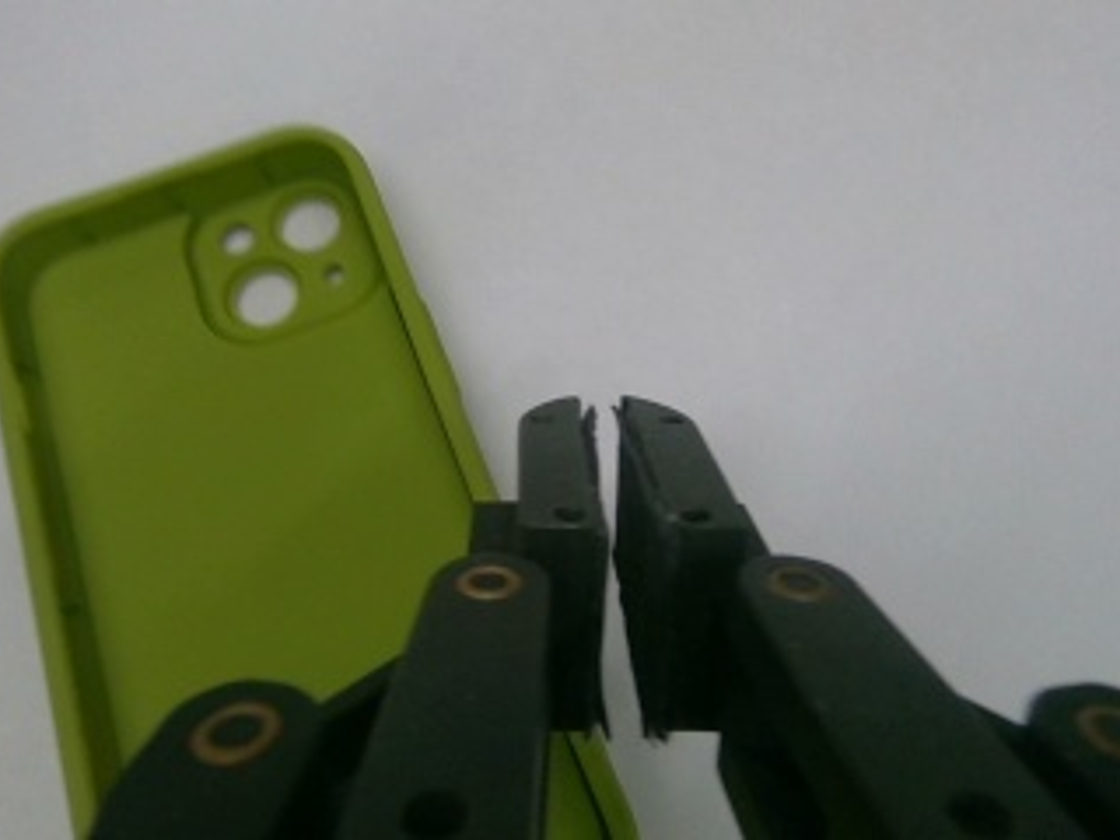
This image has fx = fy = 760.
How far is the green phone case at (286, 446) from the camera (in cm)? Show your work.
Real span ≈ 7.5 cm
Edges: (27, 534), (455, 389)
Apparent span = √((455 − 27)² + (534 − 389)²) = 452 px
Depth = focal length × real span ÷ apparent span = 760 × 7.5 ÷ 452 = 12.6 cm
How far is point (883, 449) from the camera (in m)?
0.139
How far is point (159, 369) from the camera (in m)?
0.145
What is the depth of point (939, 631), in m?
0.128
